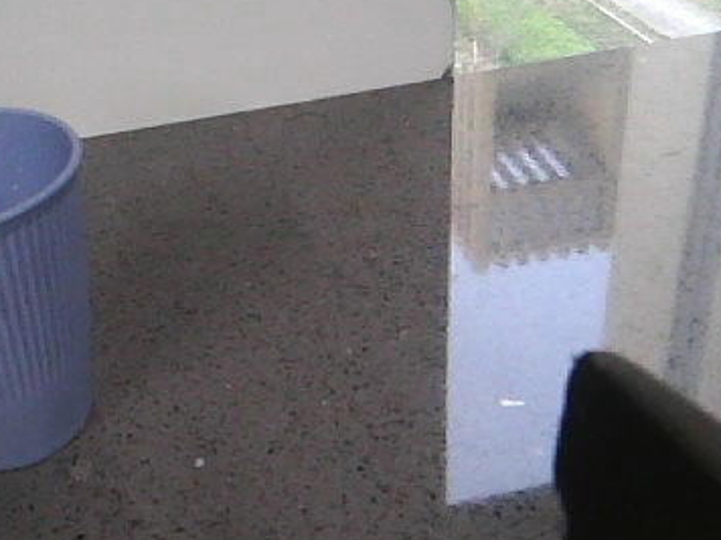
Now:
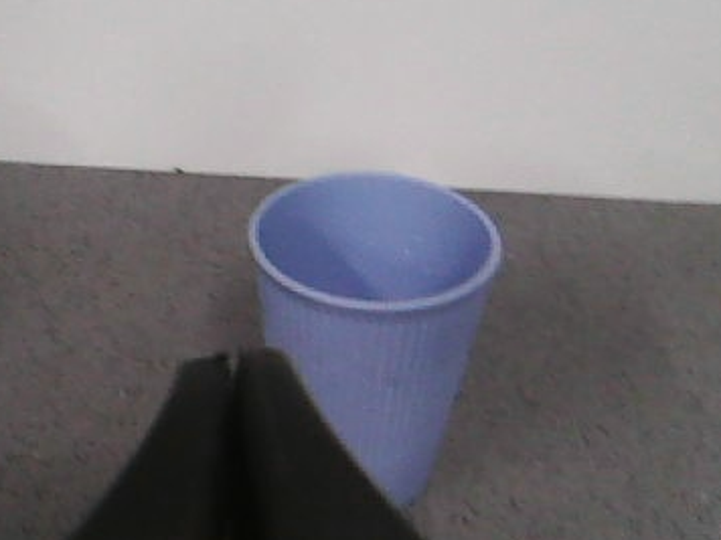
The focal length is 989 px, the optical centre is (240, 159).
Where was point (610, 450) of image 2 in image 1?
[263, 333]
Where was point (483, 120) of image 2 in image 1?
[116, 60]
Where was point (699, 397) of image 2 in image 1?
[339, 265]
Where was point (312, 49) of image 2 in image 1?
out of view
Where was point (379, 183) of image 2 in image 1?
out of view
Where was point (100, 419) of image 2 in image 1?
out of view
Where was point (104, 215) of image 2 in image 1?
out of view
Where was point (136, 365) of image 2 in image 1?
out of view
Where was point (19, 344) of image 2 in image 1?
out of view
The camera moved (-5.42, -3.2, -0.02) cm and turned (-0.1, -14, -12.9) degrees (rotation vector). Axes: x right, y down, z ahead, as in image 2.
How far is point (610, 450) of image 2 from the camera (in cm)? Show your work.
Match in image 1: (263, 333)
Lens distortion: small
With the camera's turn undone = (263, 333) rotated by (0.1, 14, 12.9) degrees = (468, 365)
Parallax in x = 468 − 610 = -142 px
Pixels from centre = 468 − 240 = 228 px
Depth = (focal length × move right − pixels from centre × move ahead) / parallax = (989 × (-5.42) − 228 × (-0.02)) / (-142) = (-5360.38 − (-4.56)) / (-142) = -5355.82 / (-142) = 37.7 cm
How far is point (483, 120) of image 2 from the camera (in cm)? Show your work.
Match in image 1: (116, 60)
Lens distortion: small
With the camera's turn undone = (116, 60) rotated by (0.1, 14, 12.9) degrees = (382, 60)
Parallax in x = 382 − 483 = -101 px
Pixels from centre = 382 − 240 = 142 px
Depth = (focal length × move right − pixels from centre × move ahead) / parallax = (989 × (-5.42) − 142 × (-0.02)) / (-101) = (-5360.38 − (-2.84)) / (-101) = -5357.54 / (-101) = 53.0 cm
